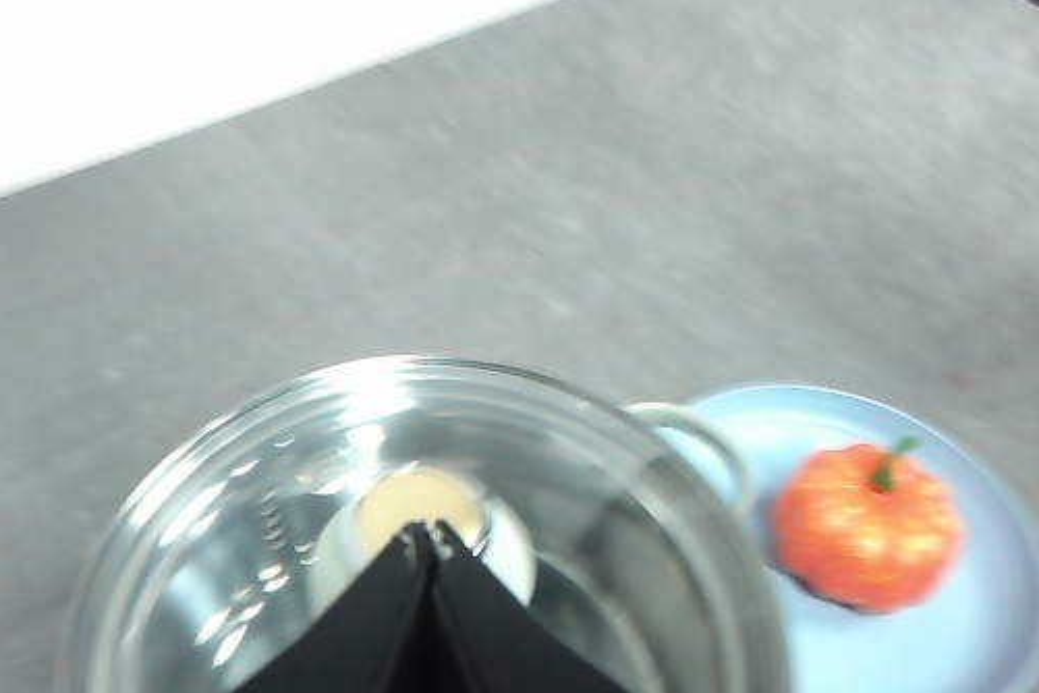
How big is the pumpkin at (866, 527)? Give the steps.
True size ≈ 8.1 cm
Edge pixels: (823, 597), (912, 457)
Apparent size = √((912 - 823)² + (597 - 457)²) = 166 px
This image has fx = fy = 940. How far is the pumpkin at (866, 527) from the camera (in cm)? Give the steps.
Depth = focal length × true size / apparent size = 940 × 8.1 / 166 = 45.9 cm
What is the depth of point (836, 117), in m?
0.755
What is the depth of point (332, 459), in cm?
40.0
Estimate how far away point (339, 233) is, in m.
0.677
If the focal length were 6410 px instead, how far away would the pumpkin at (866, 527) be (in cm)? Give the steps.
Depth = focal length × true size / apparent size = 6410 × 8.1 / 166 = 312.8 cm
